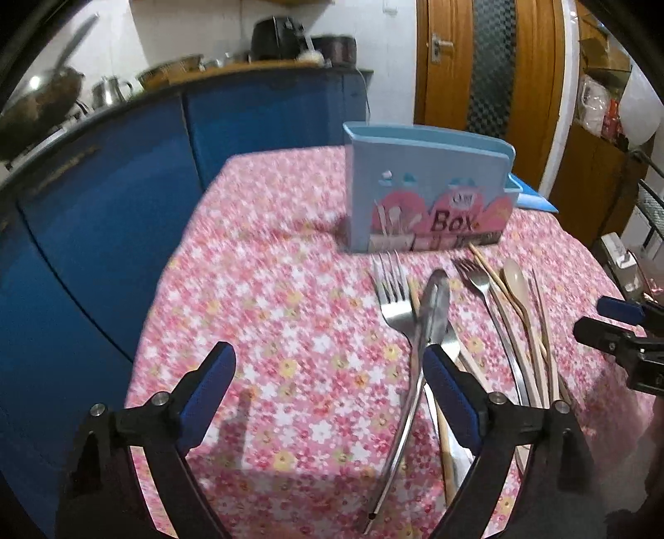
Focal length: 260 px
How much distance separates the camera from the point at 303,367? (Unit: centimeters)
15.4
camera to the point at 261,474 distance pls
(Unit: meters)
0.105
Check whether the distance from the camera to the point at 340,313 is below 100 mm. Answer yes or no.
no
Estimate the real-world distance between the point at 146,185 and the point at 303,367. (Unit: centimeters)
47.3
